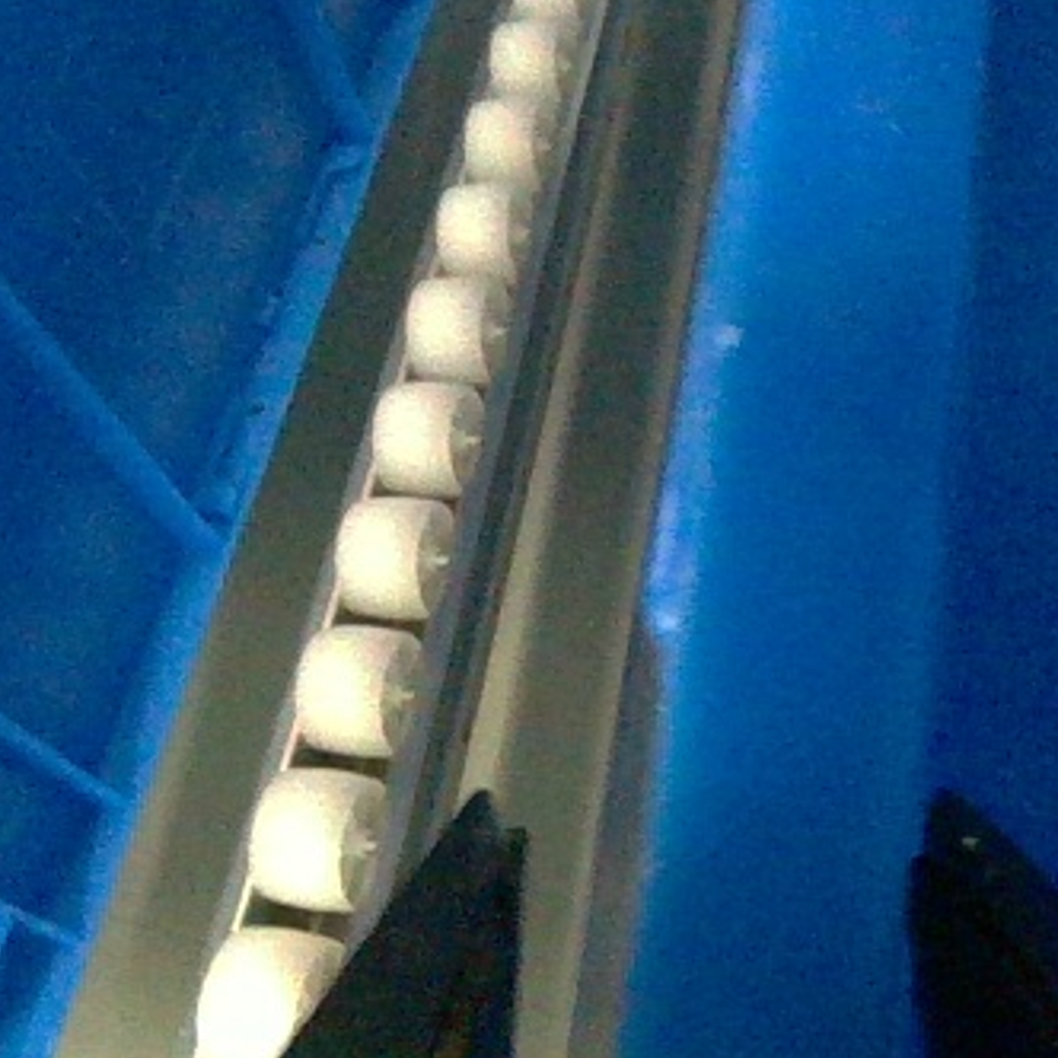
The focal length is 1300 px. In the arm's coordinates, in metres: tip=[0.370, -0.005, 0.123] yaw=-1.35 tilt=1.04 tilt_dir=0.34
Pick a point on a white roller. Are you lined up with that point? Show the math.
White roller: pixel (272, 973)
Going straight down, the gripper lands at: (717, 844)
Gap right in the picture ≈ -0.113 m
Gap up in the picture ≈ 0.024 m, ignoring height (the point only appears below the landing spot because of the viewpoint)
Picture right, in the arm's axes = (cos(yaw), sin(yaw)) = (cos(-1.35), sin(-1.35)) = (0.219, -0.976)
Picture up, in the arm's axes = (-sin(yaw), cos(yaw)) = (0.976, 0.219)
Move = gap right · picture right + gap up · picture up = -0.113 · (0.219, -0.976) + 0.024 · (0.976, 0.219) = (-0.001, 0.116) m
Goal = tip + move = (0.370, -0.005) + (-0.001, 0.116) = (0.369, 0.111) m
Length of the move = √((-0.001)² + 0.116²) = 0.116 m
Lined up (within 0.02 m)? 0.116 ≥ 0.02, so no
